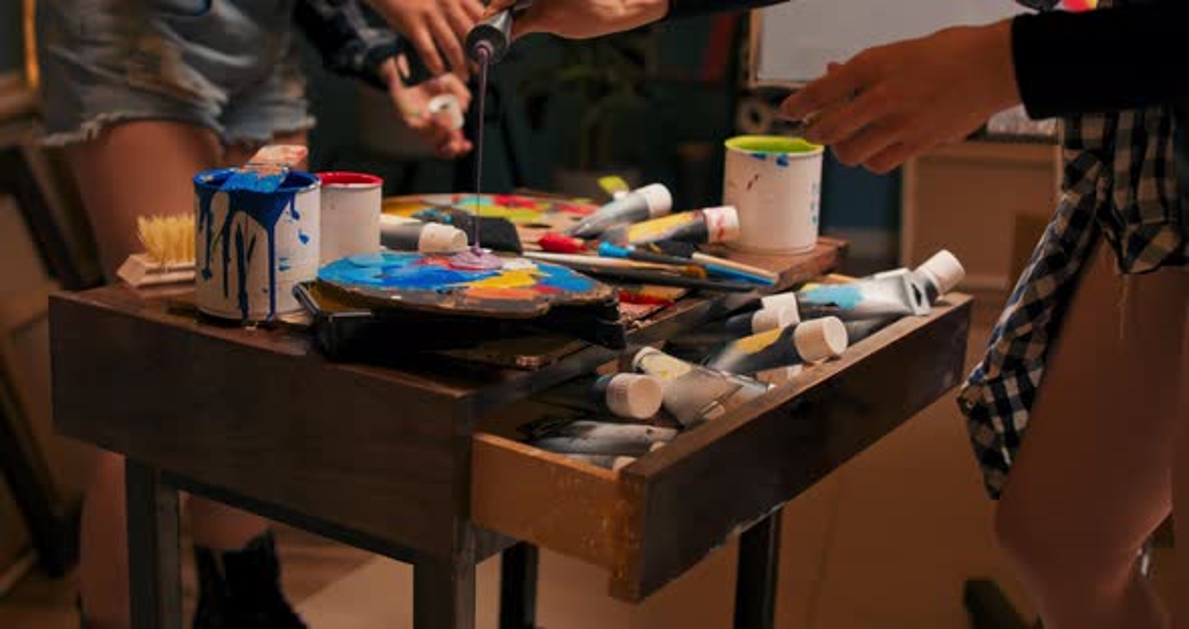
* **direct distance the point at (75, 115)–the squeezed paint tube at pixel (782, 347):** 0.74 m
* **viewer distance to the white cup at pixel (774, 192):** 2.19 m
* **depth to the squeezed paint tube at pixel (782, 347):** 1.97 m
